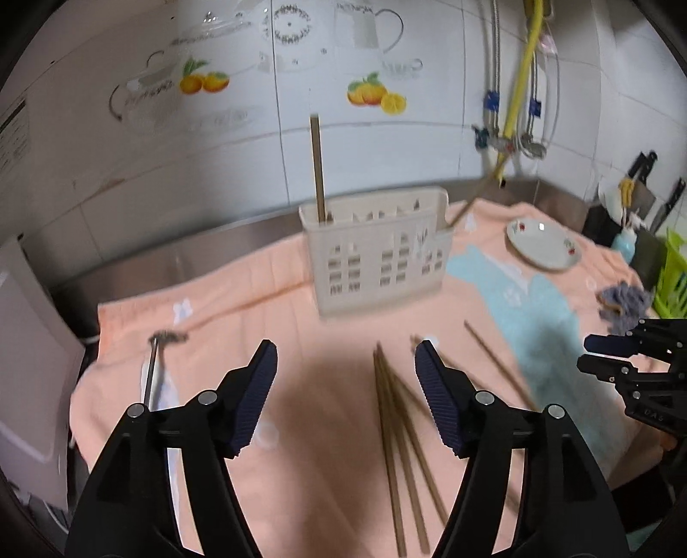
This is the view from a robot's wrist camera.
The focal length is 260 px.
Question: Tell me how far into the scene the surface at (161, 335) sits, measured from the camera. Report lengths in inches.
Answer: 11.0 inches

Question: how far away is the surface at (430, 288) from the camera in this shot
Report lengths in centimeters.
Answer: 36.8 centimeters

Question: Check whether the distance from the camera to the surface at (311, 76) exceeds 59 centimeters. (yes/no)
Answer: No

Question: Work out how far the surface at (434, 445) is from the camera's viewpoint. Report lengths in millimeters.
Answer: 208 millimeters

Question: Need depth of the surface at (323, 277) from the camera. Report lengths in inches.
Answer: 11.9 inches

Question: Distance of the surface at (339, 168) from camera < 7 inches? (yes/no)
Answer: No

